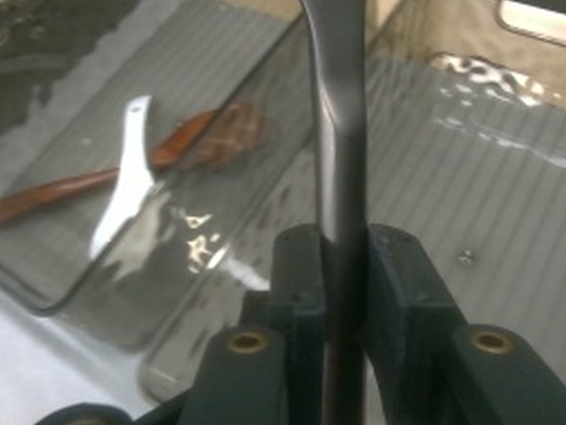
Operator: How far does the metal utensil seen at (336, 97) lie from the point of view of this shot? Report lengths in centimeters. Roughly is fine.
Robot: 9 centimeters or so.
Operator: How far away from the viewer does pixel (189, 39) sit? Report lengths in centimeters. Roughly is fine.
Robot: It's 35 centimeters away.
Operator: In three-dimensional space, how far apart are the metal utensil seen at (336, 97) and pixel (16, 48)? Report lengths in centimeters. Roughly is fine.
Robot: approx 36 centimeters
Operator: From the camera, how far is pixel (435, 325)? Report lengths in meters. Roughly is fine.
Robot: That's 0.07 meters.
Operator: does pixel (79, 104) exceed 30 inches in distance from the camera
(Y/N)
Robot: N
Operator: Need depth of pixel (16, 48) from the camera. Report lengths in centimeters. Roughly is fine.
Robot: 36 centimeters from the camera.
